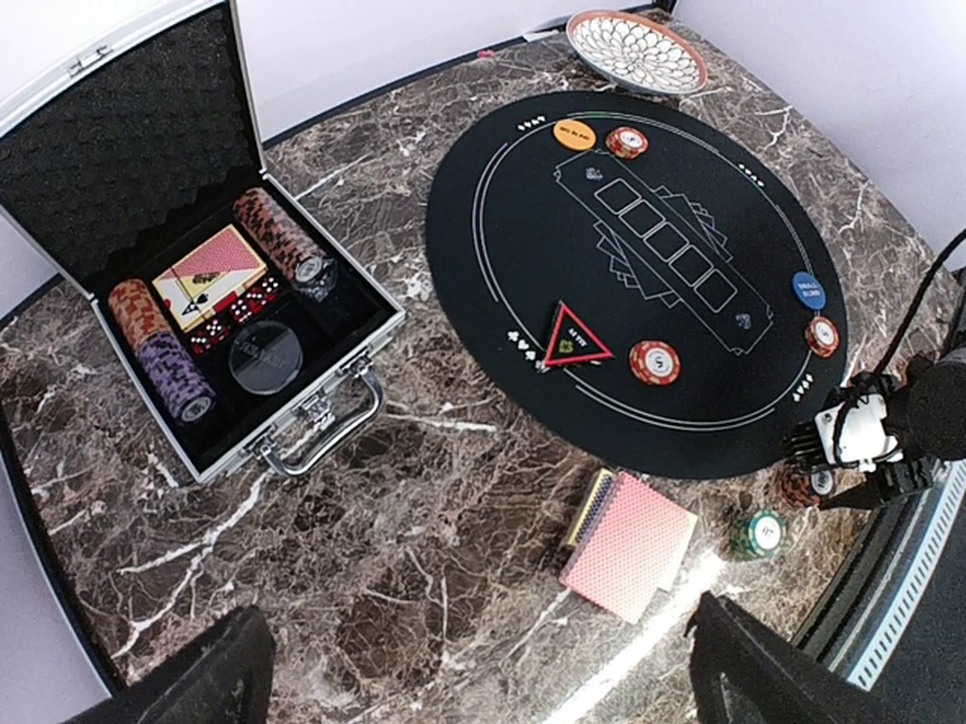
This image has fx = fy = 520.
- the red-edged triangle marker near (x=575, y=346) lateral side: Right.
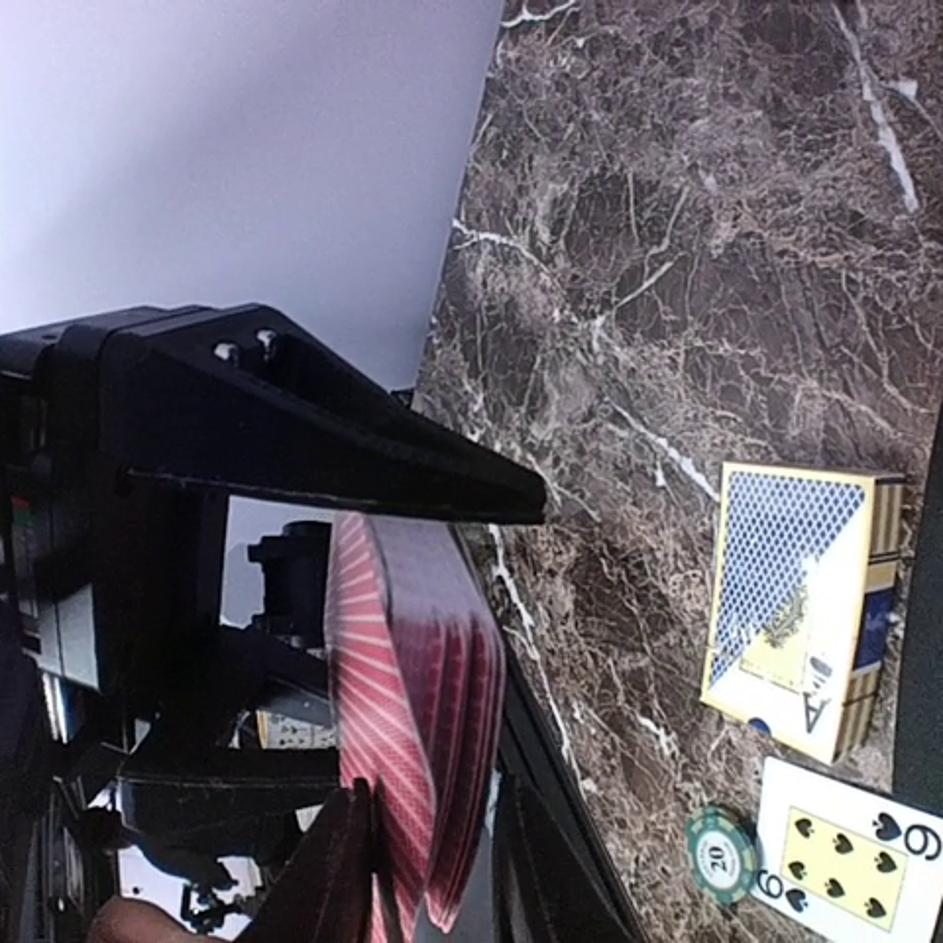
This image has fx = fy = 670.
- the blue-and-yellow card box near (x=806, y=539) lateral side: Right.
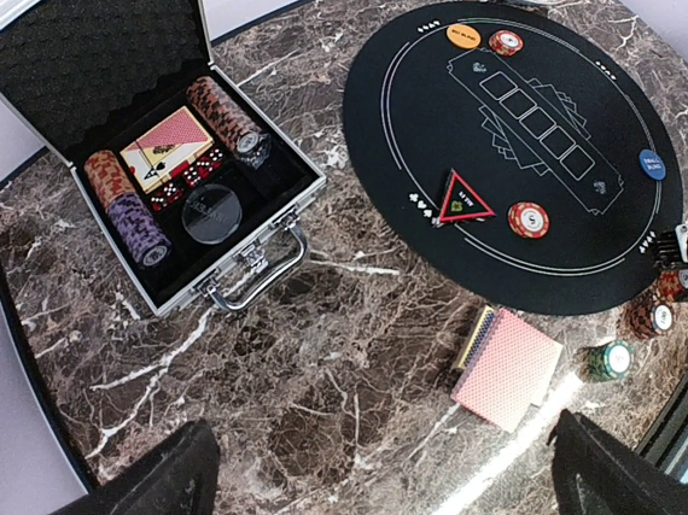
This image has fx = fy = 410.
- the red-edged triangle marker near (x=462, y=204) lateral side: Right.
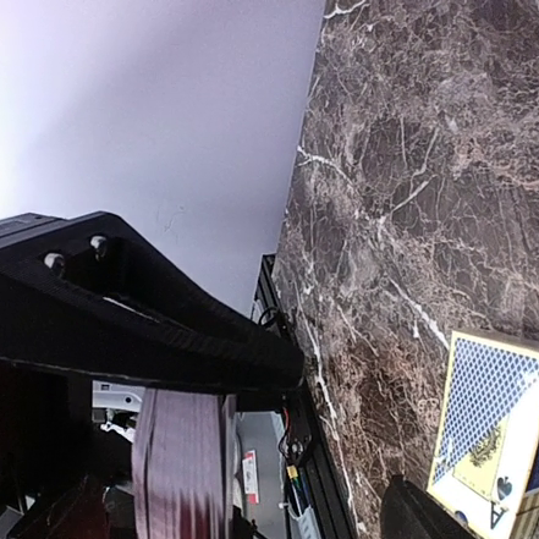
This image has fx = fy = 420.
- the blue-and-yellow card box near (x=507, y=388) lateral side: Right.
